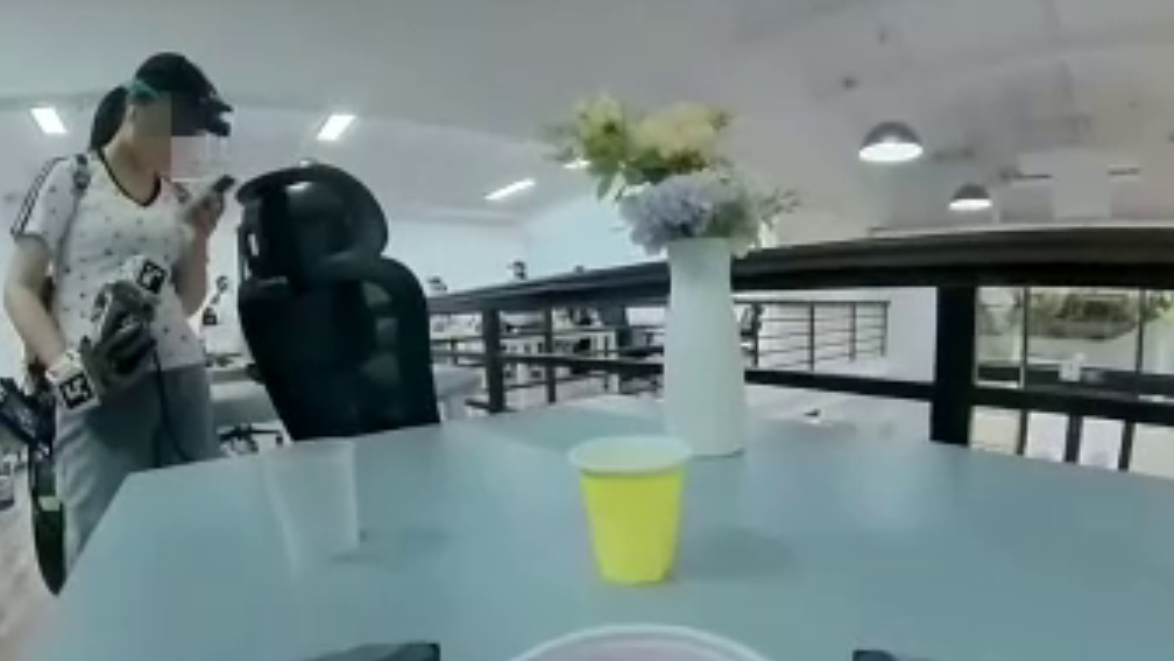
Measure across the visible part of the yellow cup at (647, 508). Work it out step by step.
Actual size ~ 5.7 cm
Endpoints: (585, 508), (683, 508)
Size in the image = 683 - 585 = 98 px
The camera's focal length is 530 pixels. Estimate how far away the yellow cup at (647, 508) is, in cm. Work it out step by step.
Distance from the camera = focal length * actual size / size in the image = 530 * 5.7 / 98 = 30.8 cm
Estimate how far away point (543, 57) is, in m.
3.167
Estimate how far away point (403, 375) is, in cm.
75.0
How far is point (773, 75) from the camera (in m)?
4.519
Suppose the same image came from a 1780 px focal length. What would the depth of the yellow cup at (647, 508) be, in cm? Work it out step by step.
Distance from the camera = focal length * actual size / size in the image = 1780 * 5.7 / 98 = 103.5 cm
